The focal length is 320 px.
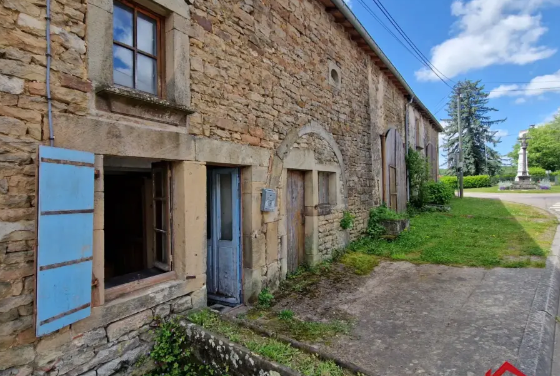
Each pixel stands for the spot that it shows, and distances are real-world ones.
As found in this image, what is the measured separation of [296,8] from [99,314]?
5.85 m

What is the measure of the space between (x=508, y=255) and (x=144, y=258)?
7360 mm

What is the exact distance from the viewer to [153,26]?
143 inches

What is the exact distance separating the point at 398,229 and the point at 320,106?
4261 millimetres

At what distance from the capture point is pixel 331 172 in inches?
289

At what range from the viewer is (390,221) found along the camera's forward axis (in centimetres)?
896

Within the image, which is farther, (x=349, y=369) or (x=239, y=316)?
(x=239, y=316)

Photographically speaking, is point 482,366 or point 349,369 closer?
point 349,369

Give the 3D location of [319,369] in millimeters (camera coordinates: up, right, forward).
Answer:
(-1444, 304, 2558)

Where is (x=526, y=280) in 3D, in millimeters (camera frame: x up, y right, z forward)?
(-1548, 4102, 5598)

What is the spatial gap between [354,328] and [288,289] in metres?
1.53

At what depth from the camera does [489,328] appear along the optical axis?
403cm

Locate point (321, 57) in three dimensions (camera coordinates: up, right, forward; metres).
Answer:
(2.79, 0.87, 6.88)

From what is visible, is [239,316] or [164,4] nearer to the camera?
[164,4]

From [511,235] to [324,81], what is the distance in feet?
22.4

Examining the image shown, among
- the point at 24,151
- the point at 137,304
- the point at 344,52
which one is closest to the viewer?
the point at 24,151

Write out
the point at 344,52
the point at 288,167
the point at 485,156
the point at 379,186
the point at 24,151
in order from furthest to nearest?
1. the point at 485,156
2. the point at 379,186
3. the point at 344,52
4. the point at 288,167
5. the point at 24,151

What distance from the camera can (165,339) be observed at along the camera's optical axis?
132 inches

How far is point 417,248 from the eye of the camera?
26.2 feet

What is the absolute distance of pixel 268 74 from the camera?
5.19 m

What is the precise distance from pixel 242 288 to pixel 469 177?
31.2 meters

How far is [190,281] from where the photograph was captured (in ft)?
12.5

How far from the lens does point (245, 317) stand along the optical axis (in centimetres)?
427
